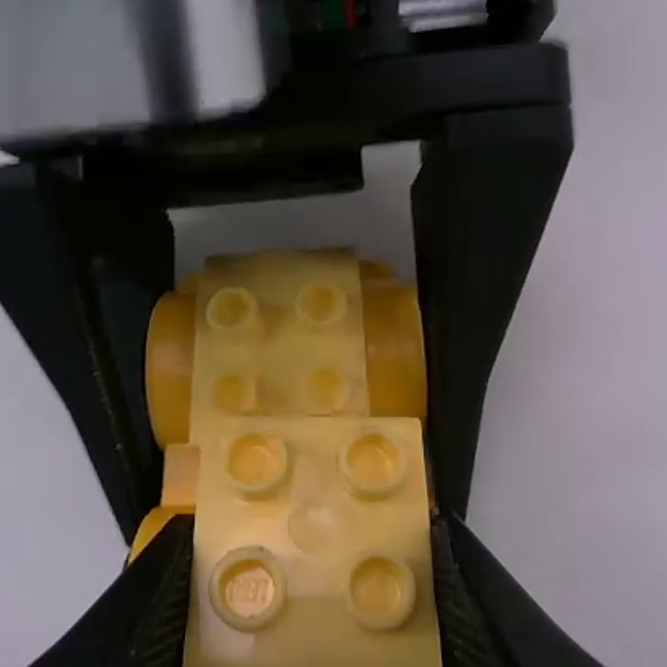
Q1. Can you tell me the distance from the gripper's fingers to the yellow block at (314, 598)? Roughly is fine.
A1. 13 mm

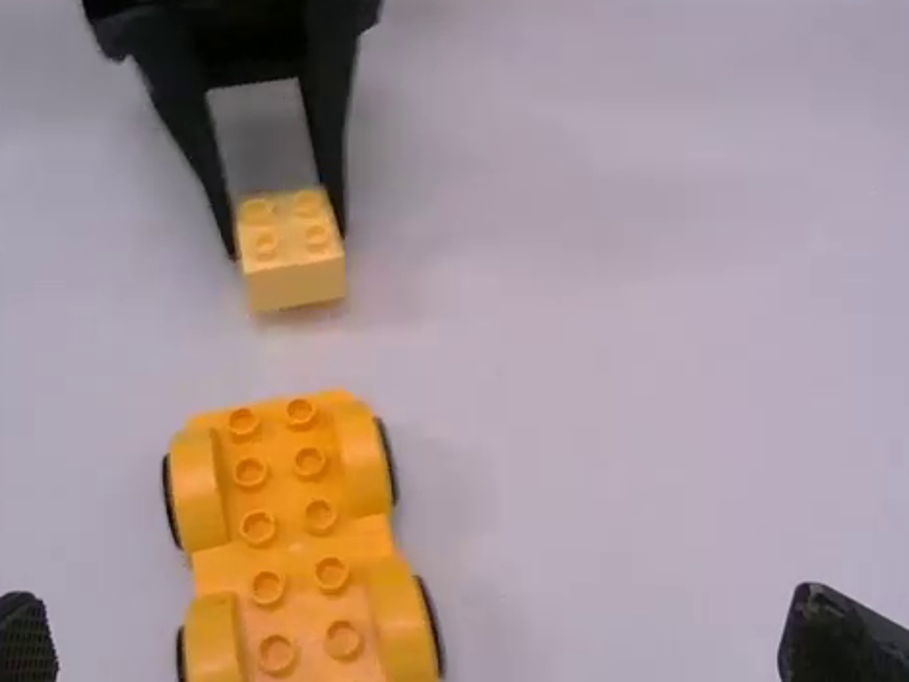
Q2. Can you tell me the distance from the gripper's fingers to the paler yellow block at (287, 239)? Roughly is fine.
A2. 173 mm

